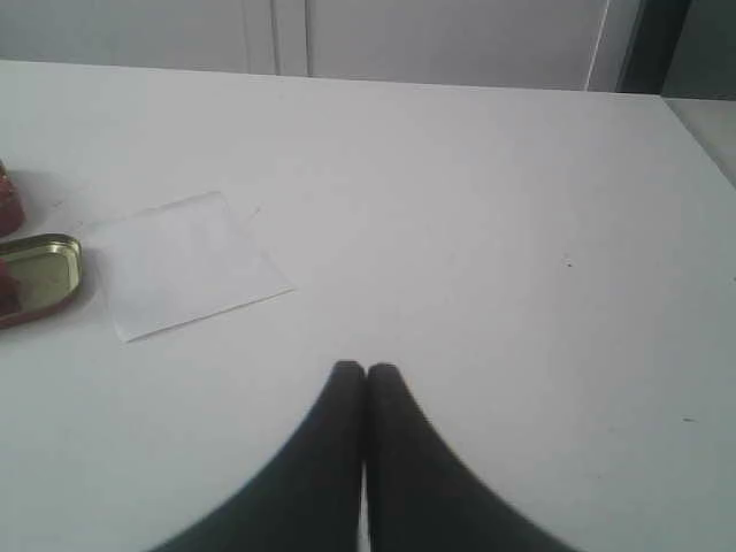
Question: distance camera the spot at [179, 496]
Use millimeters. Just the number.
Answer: 271

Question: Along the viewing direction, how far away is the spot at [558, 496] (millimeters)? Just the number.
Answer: 270

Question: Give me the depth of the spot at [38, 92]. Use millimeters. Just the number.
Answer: 665

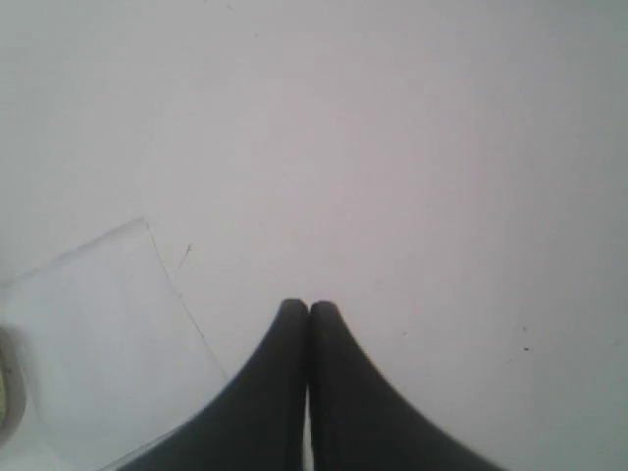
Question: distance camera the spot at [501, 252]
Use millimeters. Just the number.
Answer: 356

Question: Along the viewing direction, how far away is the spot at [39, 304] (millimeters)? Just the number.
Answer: 338

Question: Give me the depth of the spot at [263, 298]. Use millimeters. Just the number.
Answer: 340

